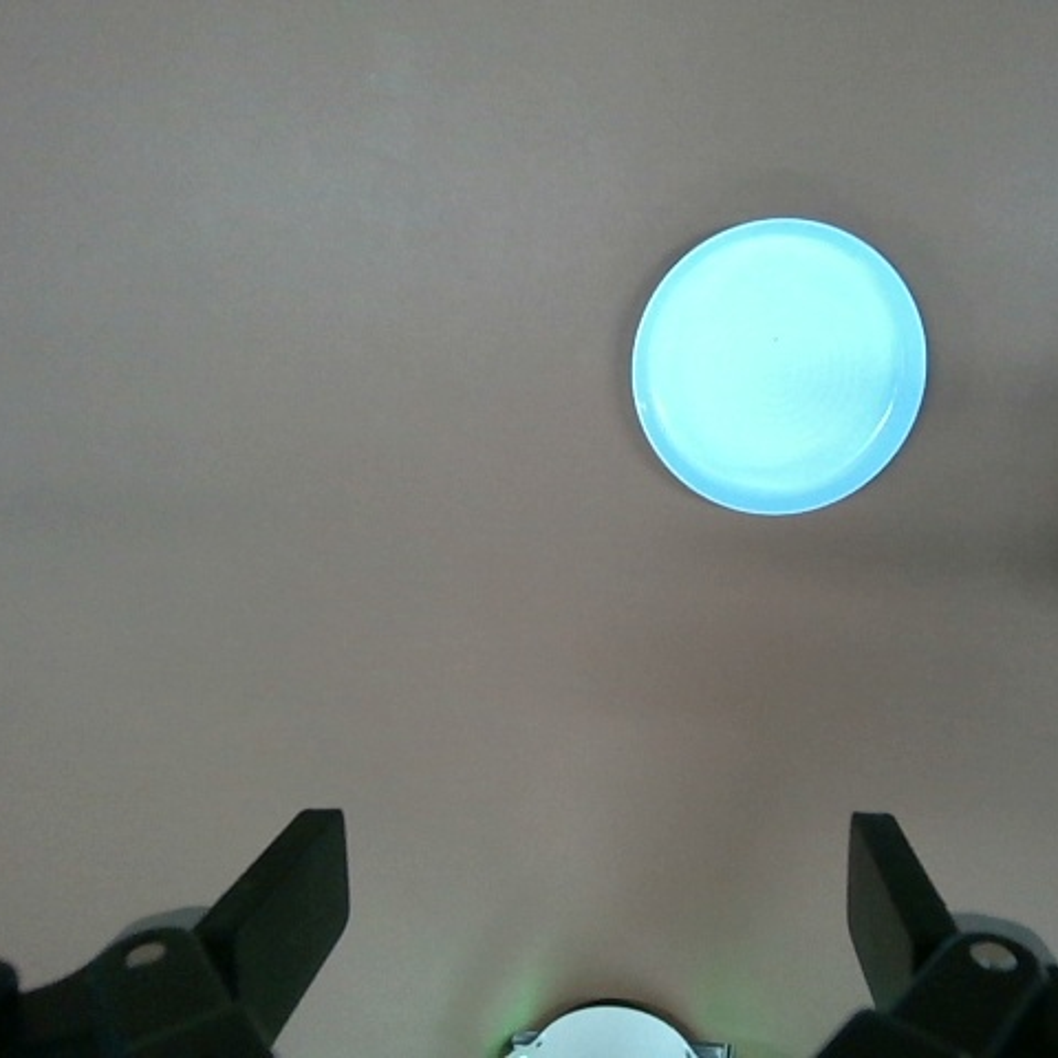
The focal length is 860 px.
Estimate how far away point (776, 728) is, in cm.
63.1
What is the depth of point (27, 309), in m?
0.569
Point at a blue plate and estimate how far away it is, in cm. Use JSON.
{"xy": [779, 347], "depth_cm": 54.7}
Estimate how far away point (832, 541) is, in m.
0.588
